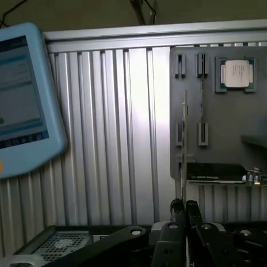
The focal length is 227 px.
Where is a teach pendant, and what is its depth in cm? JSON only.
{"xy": [10, 98], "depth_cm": 35.3}
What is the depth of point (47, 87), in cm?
34.6
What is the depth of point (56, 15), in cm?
124.1
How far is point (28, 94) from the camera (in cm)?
35.0
